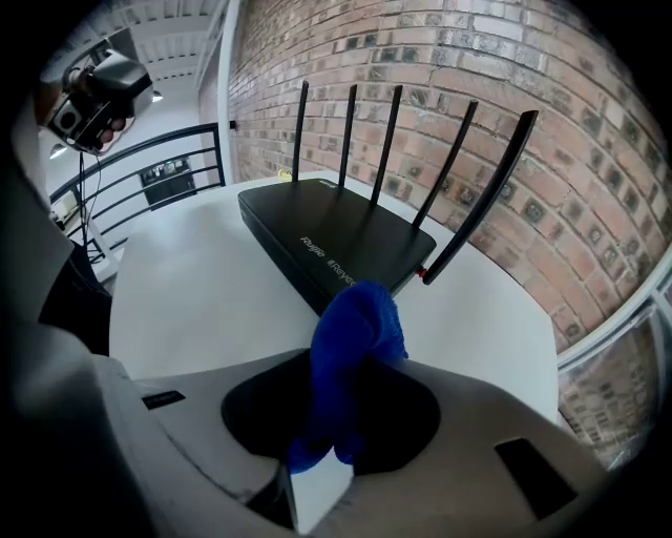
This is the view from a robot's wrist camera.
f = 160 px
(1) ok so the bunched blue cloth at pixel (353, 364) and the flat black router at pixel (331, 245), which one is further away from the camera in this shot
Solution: The flat black router.
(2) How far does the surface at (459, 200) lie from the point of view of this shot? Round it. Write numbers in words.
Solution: Thirty-one centimetres.
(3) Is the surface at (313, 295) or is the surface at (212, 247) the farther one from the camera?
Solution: The surface at (212, 247).
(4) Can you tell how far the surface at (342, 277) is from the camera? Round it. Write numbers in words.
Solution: Thirteen centimetres.
